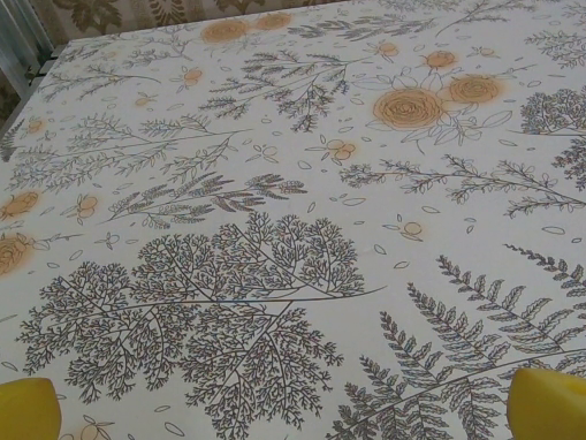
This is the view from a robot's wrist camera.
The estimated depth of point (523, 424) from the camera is 3.5 in.
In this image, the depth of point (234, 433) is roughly 6.2 in.
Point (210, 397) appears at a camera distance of 6.6 in.
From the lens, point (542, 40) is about 11.8 in away.
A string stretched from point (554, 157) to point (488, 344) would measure 4.5 in.
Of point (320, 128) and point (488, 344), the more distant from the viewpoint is point (320, 128).
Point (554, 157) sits 9.0 in from the camera.
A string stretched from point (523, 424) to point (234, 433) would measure 4.0 in.
